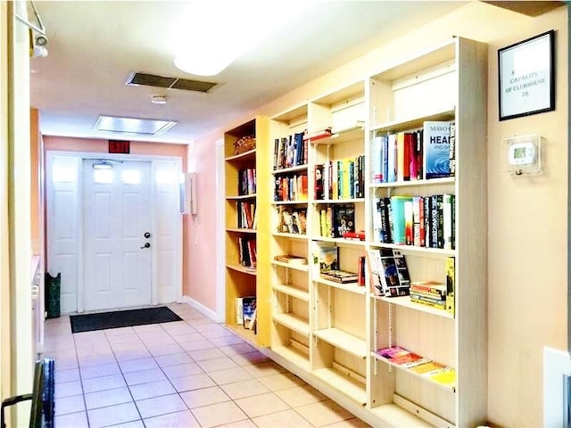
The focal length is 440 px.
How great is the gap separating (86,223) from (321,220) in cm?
404

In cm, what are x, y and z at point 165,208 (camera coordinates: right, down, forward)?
(-173, -8, 629)

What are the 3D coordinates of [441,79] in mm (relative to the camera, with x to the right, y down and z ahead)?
(811, -700, 2275)

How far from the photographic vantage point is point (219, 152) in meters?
5.14

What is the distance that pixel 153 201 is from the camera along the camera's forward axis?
6.21m

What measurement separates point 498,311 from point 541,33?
120 centimetres

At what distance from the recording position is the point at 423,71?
237cm

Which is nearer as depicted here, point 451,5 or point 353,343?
point 451,5

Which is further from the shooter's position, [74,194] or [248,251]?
[74,194]

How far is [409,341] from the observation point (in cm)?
250

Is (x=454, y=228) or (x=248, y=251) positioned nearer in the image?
(x=454, y=228)

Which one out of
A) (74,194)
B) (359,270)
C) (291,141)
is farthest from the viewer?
(74,194)

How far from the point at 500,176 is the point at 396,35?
1020 mm

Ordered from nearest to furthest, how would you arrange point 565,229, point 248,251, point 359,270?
point 565,229 → point 359,270 → point 248,251

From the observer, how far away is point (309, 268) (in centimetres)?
308

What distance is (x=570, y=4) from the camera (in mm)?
1654

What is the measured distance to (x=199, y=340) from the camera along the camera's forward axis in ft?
14.8

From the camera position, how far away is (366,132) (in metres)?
2.47

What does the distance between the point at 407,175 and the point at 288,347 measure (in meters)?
2.03

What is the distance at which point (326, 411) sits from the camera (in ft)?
9.48

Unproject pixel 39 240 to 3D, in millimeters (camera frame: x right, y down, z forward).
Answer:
(-2362, 253, 4195)

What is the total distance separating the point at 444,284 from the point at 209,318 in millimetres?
3717

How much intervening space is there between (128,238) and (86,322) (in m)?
1.31
